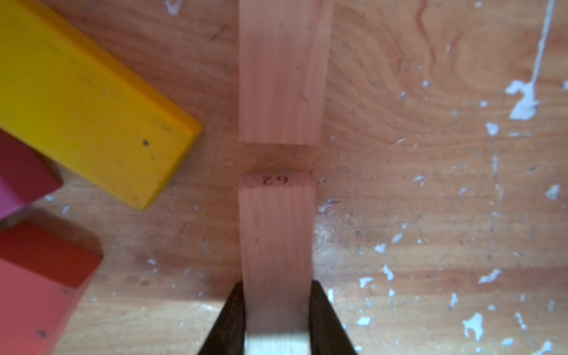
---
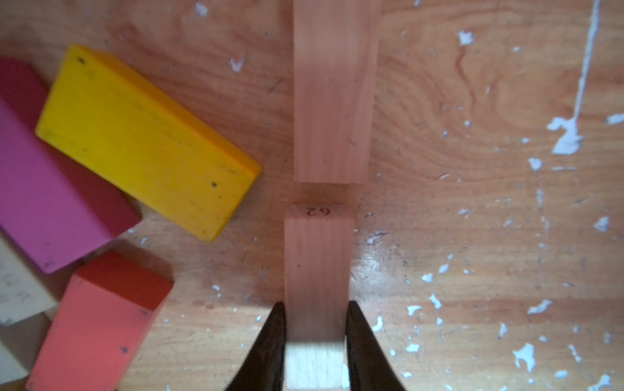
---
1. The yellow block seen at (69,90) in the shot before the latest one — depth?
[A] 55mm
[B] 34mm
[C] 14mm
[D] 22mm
[A] 55mm
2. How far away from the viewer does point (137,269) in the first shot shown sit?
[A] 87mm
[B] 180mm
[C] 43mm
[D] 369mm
[A] 87mm
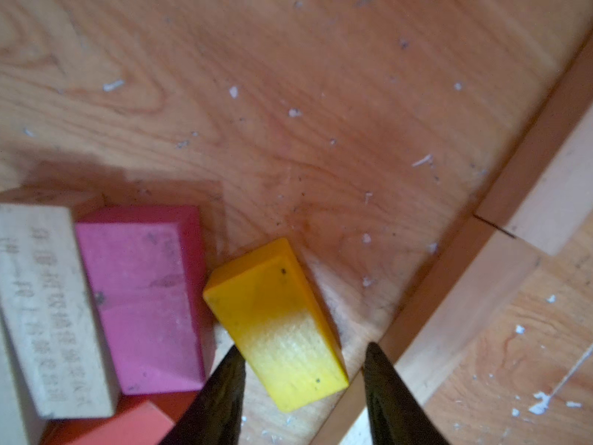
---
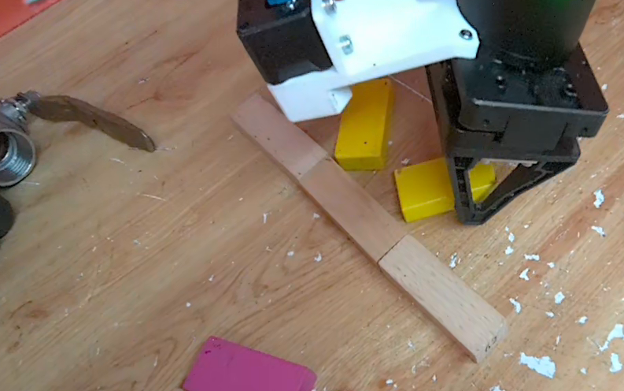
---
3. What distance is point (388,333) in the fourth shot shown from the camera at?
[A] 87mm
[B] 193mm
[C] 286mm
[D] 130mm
[C] 286mm
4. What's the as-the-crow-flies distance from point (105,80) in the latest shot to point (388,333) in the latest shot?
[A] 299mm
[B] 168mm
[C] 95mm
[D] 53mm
[A] 299mm
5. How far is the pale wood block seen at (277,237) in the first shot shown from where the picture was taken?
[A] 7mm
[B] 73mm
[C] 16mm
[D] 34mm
[B] 73mm
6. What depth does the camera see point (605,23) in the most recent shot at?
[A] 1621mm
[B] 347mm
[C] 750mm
[B] 347mm
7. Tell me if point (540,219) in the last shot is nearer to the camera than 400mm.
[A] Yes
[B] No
[A] Yes
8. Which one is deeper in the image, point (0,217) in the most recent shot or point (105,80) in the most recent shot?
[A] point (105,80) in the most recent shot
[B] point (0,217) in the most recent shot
[A] point (105,80) in the most recent shot
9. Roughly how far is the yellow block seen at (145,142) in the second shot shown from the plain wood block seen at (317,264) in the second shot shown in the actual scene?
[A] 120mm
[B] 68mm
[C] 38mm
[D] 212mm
[B] 68mm
